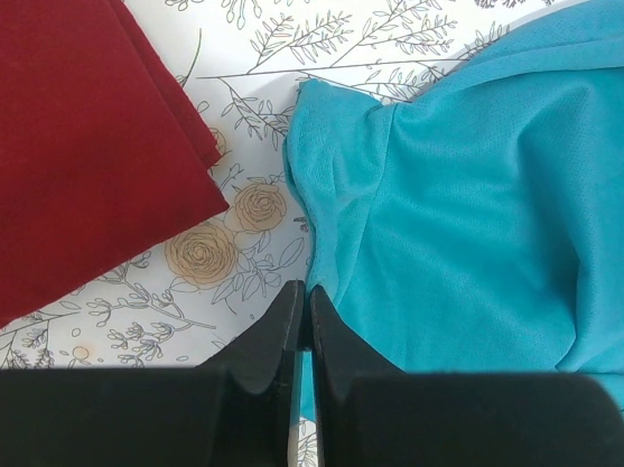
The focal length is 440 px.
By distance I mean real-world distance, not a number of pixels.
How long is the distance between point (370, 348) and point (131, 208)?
14.6 centimetres

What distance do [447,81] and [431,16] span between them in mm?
33

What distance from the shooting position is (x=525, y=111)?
20.1cm

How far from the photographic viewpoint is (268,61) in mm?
211

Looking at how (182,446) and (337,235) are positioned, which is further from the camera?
(337,235)

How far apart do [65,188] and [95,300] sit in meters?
0.081

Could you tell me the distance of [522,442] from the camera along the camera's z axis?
0.030m

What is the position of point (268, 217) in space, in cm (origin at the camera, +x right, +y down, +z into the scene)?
(-2.3, -0.8, 23.4)

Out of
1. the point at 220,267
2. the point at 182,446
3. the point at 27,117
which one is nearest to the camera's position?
the point at 182,446

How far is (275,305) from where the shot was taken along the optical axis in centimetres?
12.0

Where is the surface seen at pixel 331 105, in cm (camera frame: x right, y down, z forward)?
(0.9, -5.8, 20.0)

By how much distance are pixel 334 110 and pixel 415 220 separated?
70 millimetres

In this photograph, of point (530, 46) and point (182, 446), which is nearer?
point (182, 446)

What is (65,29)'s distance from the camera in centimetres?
17.1

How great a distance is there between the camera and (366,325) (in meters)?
0.238

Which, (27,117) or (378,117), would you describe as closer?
(27,117)

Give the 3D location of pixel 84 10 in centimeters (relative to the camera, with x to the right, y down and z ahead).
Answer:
(-8.9, -8.7, 17.0)

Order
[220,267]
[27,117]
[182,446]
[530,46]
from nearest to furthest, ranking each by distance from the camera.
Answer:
[182,446] → [27,117] → [530,46] → [220,267]

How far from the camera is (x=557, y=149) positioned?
0.204 m

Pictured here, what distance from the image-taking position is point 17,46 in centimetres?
17.0

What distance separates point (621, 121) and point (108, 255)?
0.251 metres

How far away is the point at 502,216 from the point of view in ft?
0.749

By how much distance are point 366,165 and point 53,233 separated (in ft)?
0.480
